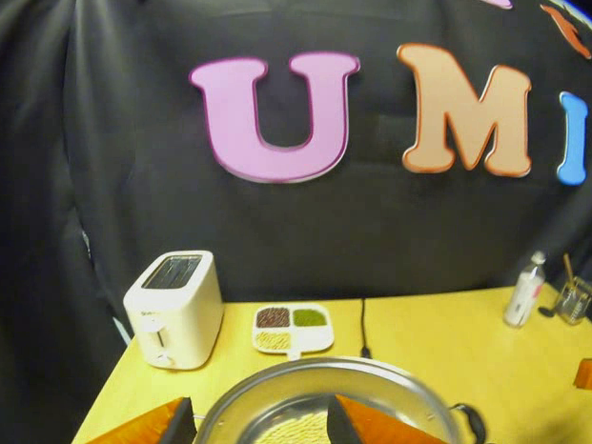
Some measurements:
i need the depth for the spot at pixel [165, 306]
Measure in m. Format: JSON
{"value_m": 0.399}
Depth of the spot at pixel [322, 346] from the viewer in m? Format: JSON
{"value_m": 0.503}
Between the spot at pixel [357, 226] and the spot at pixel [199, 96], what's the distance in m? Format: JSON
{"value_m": 0.414}
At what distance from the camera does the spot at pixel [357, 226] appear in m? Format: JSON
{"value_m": 0.602}
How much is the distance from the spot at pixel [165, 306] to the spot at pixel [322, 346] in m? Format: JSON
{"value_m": 0.288}
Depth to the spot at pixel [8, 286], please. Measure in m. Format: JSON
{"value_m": 0.352}
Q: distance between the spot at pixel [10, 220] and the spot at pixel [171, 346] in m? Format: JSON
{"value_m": 0.399}
